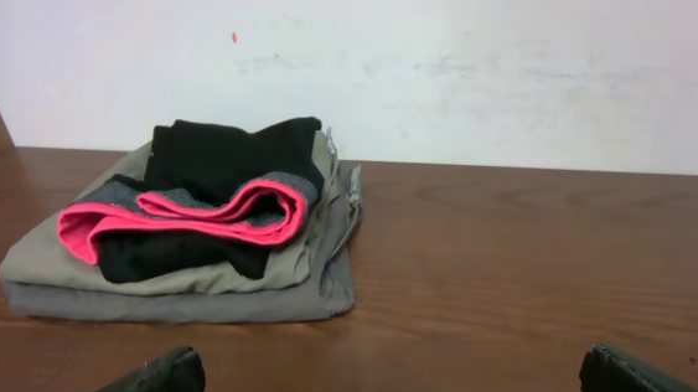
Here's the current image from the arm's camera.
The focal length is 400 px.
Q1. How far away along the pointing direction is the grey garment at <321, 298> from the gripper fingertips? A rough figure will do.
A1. ~19 cm

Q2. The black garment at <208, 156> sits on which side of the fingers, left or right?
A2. Left

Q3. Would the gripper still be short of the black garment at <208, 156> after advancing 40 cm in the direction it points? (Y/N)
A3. N

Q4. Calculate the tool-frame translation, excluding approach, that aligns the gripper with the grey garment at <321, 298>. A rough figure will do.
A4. 6 cm left and 12 cm down

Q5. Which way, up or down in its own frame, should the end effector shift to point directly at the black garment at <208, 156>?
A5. Down

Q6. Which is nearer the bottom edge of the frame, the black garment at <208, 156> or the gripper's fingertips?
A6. The gripper's fingertips

